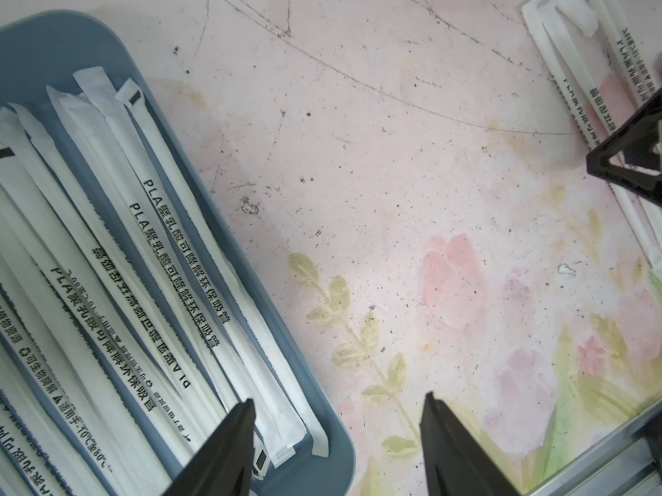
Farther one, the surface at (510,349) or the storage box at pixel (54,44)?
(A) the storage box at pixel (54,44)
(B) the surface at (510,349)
(B) the surface at (510,349)
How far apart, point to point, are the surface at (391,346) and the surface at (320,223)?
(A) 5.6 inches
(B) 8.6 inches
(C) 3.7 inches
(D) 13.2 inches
(C) 3.7 inches
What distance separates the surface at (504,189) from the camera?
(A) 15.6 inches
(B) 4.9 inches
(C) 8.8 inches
(C) 8.8 inches
